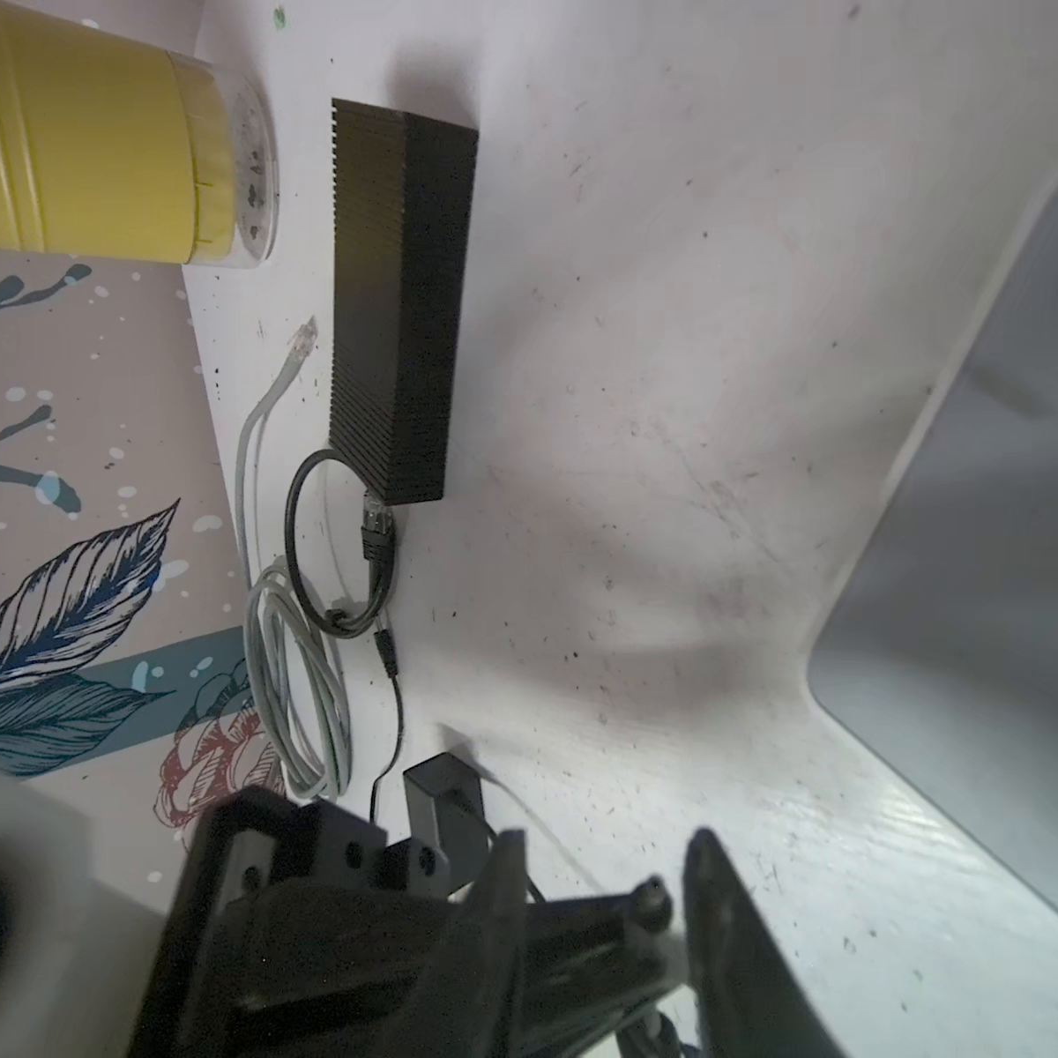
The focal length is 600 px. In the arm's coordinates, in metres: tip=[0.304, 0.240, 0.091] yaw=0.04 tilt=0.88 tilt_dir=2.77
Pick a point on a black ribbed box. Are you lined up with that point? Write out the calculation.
Black ribbed box: at (399, 156)
Spot straight below the gripper: (835, 706)
Offset right in the image ≈ -0.145 m
Offset up in the image ≈ 0.149 m
Image right, in the arm's axes = (cos(yaw), sin(yaw)) = (cos(0.04), sin(0.04)) = (0.999, 0.040)
Image up, in the arm's axes = (-sin(yaw), cos(yaw)) = (-0.040, 0.999)
Move = offset right × image right + offset up × image up = -0.145 × (0.999, 0.040) + 0.149 × (-0.040, 0.999) = (-0.151, 0.143) m
Target = tip + move = (0.304, 0.240) + (-0.151, 0.143) = (0.153, 0.383) m
Distance to move = √((-0.151)² + 0.143²) = 0.208 m
Lined up (within 0.02 m)? 0.208 ≥ 0.02, so no
